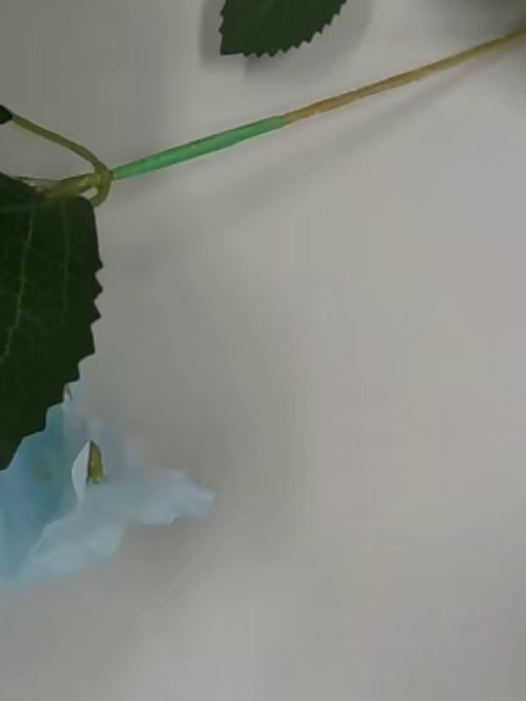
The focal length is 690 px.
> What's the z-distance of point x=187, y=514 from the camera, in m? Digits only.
0.210
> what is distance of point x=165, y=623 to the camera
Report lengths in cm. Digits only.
21.7
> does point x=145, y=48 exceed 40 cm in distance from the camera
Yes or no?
No
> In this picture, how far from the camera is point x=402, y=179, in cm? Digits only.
20.9
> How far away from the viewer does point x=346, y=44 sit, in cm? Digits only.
20.3
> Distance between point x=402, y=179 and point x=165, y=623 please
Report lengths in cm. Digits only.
15.8
